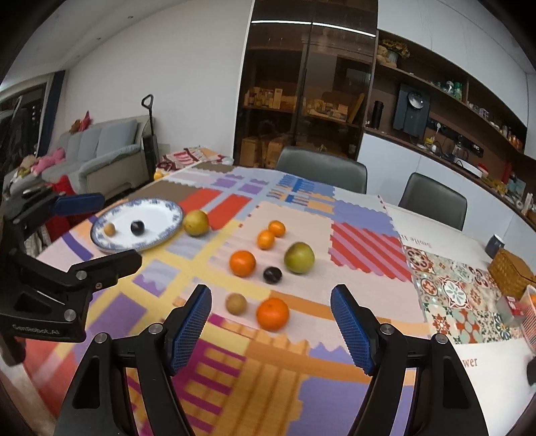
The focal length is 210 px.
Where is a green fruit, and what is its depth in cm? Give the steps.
Pixel: (298, 256)
Opposite edges: (288, 269), (310, 247)
Apparent size = sqrt((310 - 288)^2 + (269 - 247)^2) = 31 px
Physical size: about 4.7 cm
Distance from the camera = focal length * physical size / apparent size = 210 * 4.7 / 31 = 31.8 cm
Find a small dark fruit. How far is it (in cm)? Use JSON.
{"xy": [272, 274], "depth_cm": 29.1}
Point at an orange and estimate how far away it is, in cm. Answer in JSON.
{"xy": [272, 312], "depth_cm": 22.4}
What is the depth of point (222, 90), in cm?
143.3
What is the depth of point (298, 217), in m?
0.484
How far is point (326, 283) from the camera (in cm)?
31.4
